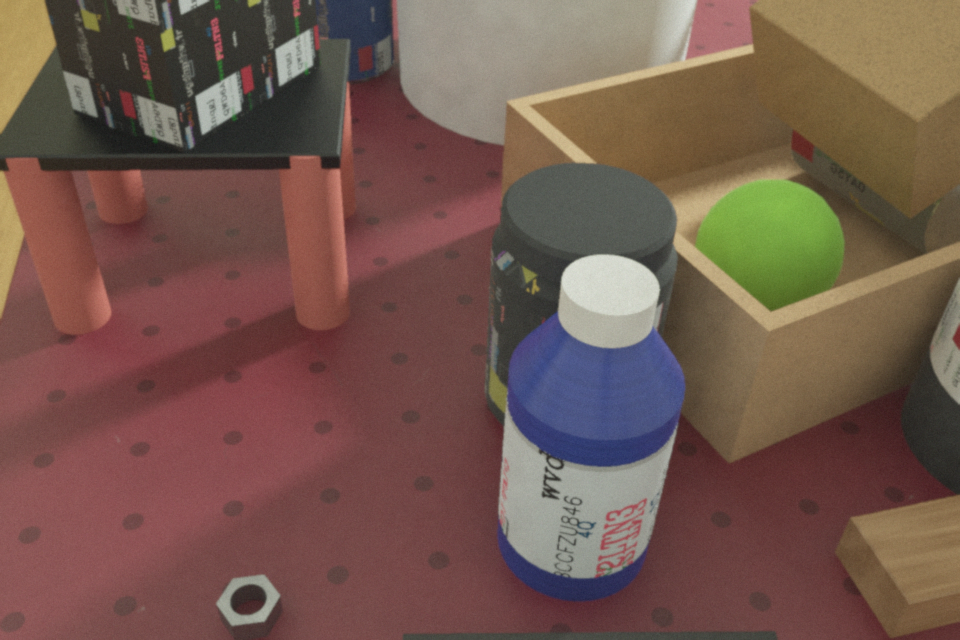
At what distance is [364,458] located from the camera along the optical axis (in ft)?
1.332

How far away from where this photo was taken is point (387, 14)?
64.9 cm

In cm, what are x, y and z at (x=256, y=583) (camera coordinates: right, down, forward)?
(-8.0, 9.5, 34.6)

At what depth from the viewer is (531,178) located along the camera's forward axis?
38.2cm

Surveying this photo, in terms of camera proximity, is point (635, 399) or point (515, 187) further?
point (515, 187)

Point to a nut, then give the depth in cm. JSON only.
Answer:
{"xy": [244, 594], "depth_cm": 34.9}

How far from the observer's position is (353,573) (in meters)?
0.363

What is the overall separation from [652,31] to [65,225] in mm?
348

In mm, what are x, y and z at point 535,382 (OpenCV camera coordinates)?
(18, 20, 307)

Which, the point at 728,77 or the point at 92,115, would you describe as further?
the point at 728,77

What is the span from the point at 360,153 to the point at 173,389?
219 mm

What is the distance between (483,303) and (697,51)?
0.344m

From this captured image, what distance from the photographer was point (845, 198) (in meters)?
0.549

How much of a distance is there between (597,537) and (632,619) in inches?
1.68

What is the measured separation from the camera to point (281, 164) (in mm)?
409

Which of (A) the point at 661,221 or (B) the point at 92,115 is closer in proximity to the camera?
(A) the point at 661,221

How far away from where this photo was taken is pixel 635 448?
305 mm

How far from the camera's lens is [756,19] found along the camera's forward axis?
1.576 feet
